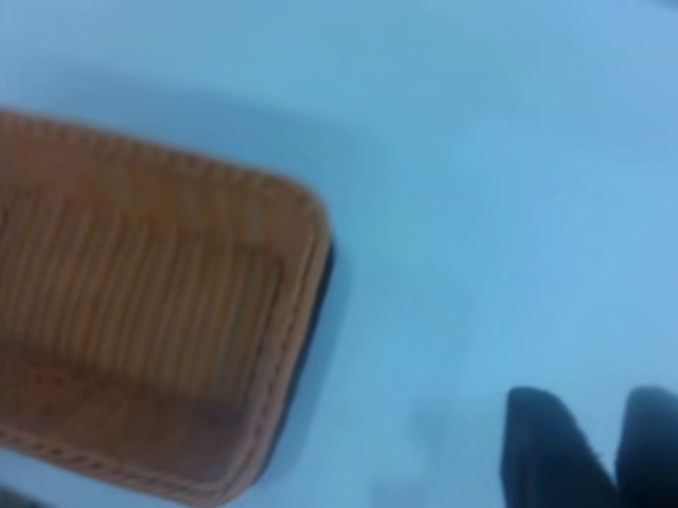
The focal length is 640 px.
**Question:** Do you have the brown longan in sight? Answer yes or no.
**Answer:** no

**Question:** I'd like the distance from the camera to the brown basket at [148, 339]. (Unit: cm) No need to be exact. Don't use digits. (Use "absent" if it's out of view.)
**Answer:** forty-five centimetres

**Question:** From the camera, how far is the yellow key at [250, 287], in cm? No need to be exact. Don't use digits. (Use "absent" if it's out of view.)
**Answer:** absent

